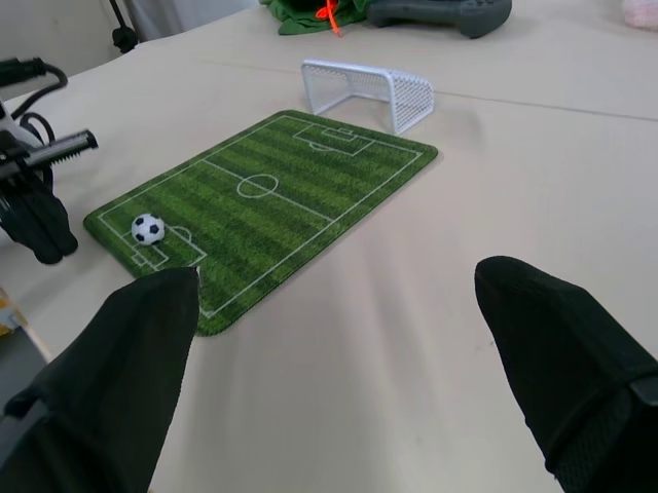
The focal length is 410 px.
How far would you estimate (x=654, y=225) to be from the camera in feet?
0.765

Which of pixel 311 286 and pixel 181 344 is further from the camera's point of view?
pixel 311 286

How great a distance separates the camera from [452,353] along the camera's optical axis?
0.633ft

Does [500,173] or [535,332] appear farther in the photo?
[500,173]

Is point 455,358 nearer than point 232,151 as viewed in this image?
Yes

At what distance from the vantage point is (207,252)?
0.279 m

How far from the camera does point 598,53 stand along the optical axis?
43.7cm

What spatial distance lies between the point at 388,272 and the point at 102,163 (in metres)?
0.343

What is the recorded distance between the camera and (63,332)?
247mm

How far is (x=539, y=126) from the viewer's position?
0.340 m

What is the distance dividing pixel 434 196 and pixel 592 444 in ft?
0.782

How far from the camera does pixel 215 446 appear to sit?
17.8 centimetres

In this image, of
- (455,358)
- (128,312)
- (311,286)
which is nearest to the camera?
(128,312)

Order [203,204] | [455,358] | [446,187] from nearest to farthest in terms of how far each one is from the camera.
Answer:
[455,358]
[446,187]
[203,204]

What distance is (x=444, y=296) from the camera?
21.9 centimetres

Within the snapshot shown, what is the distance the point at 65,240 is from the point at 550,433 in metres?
0.267

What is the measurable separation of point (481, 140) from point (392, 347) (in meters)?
0.218

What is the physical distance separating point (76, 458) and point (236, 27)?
3.060 feet

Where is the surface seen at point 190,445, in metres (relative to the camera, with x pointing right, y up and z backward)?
(-0.059, -0.090, -0.180)

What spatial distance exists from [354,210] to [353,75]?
0.765 feet

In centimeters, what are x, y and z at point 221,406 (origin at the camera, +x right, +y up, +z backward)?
(-4.8, -7.7, -19.2)

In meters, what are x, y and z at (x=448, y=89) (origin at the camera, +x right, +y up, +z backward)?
(0.134, 0.164, -0.429)

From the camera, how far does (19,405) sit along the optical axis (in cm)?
5.5
